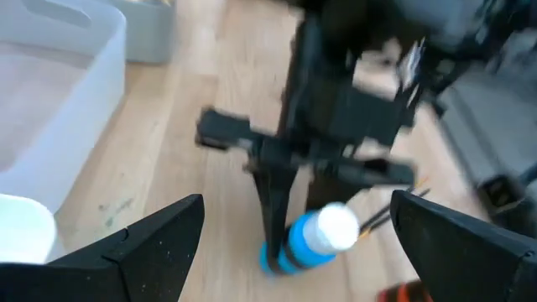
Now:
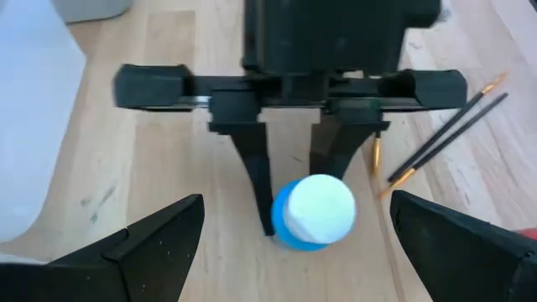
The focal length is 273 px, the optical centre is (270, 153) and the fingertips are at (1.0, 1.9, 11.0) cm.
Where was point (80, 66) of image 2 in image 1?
[120, 94]
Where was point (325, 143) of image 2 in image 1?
[323, 193]
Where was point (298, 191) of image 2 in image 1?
[323, 213]
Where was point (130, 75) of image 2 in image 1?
[213, 117]
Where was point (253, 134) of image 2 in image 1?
[286, 174]
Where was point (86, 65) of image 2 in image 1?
[123, 94]
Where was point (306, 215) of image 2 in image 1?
[328, 230]
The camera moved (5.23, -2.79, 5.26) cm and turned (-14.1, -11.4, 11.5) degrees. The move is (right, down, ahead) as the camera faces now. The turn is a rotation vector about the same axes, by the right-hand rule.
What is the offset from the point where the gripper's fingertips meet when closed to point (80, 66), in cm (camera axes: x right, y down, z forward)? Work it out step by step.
Same point in image 1: (120, 94)
Lens distortion: small
With the camera's turn undone = (120, 94) rotated by (14.1, 11.4, -11.5) degrees = (162, 54)
Disparity in x = 162 - 80 = 82 px
Pixels from centre = 162 - 270 = -108 px
Depth = (focal length × move right - pixels from centre × move ahead) / disparity = (273 × 5.23 - (-108) × 5.26) / 82 = (1427.79 - (-568.08)) / 82 = 1995.87 / 82 = 24.3 cm
Right of the camera ≈ -17.2 cm
Down from the camera ≈ -7.9 cm
From the fingertips = (right, down, depth) - fingertips = (-17.2, -7.9, 24.3) - (1.0, 1.9, 11.0) = (-18.2, -9.8, 13.3) cm
Between the fingers? no
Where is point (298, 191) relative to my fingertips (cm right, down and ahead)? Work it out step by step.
Same point in image 1: (323, 213)
Lens distortion: small
With the camera's turn undone = (323, 213) rotated by (14.1, 11.4, -11.5) degrees = (386, 129)
Disparity in x = 386 - 298 = 88 px
Pixels from centre = 386 - 270 = 116 px
Depth = (focal length × move right - pixels from centre × move ahead) / disparity = (273 × 5.23 - 116 × 5.26) / 88 = (1427.79 - 610.16) / 88 = 817.63 / 88 = 9.3 cm
Right of the camera = (x - centre x) × depth / focal length = (298 - 270) × 9.3 / 273 = 1.0 cm
Down from the camera = (y - centre y) × depth / focal length = (191 - 153) × 9.3 / 273 = 1.3 cm
From the fingertips = (right, down, depth) - fingertips = (1.0, 1.3, 9.3) - (1.0, 1.9, 11.0) = (0.0, -0.6, -1.7) cm
Between the fingers? maybe
